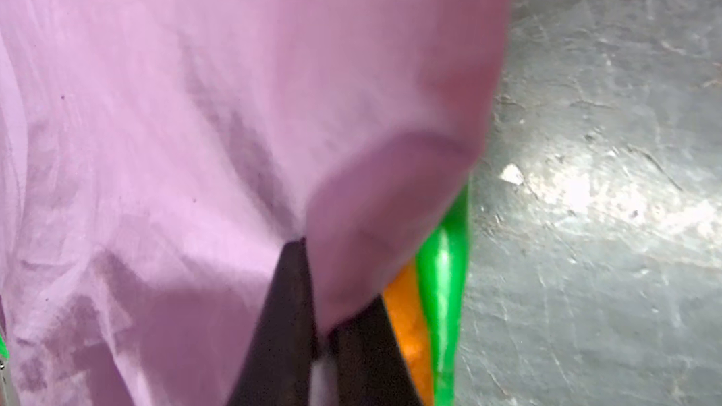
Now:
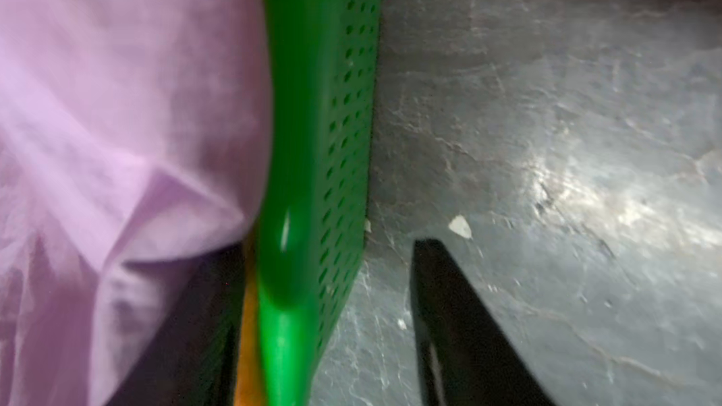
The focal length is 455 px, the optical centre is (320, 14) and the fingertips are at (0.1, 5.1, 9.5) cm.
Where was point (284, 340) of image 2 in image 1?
[447, 254]
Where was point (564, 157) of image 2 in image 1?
[608, 87]
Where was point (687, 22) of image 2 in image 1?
out of view
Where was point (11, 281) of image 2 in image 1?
[77, 309]
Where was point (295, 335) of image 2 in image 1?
[455, 252]
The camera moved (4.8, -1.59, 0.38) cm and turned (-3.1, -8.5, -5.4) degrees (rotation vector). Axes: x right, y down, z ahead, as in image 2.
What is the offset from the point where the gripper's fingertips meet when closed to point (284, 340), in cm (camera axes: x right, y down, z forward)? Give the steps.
In image 1: (447, 254)
Lens distortion: small
Corrected for the turn = (447, 254) rotated by (3.1, 8.5, 5.4) degrees = (495, 249)
Parallax in x = 495 - 284 = 211 px
Pixels from centre = 495 - 320 = 175 px
Depth = (focal length * move right - pixels from centre * move ahead) / parallax = (455 * 4.8 - 175 * 0.38) / 211 = (2184 - 66.5) / 211 = 2117.5 / 211 = 10.0 cm
Right of the camera: about -0.8 cm
Down from the camera: about 6.7 cm
Offset = (right, down, depth) - fingertips = (-0.8, 6.7, 10.0) - (0.1, 5.1, 9.5) = (-0.9, 1.6, 0.5) cm
If I closed now, would that point be between the fingertips? maybe
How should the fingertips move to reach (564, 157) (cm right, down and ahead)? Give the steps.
In image 1: (608, 87)
Lens distortion: small
Corrected for the turn = (608, 87) rotated by (3.1, 8.5, 5.4) degrees = (701, 102)
Parallax in x = 701 - 564 = 137 px
Pixels from centre = 701 - 320 = 381 px
Depth = (focal length * move right - pixels from centre * move ahead) / parallax = (455 * 4.8 - 381 * 0.38) / 137 = (2184 - 144.78) / 137 = 2039.22 / 137 = 14.9 cm
Right of the camera: about 8.0 cm
Down from the camera: about 4.4 cm
Offset = (right, down, depth) - fingertips = (8.0, 4.4, 14.9) - (0.1, 5.1, 9.5) = (7.9, -0.7, 5.4) cm
If I closed now, would that point be between the fingertips? no
